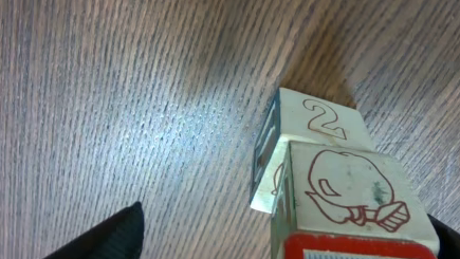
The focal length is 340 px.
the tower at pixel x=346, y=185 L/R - Right
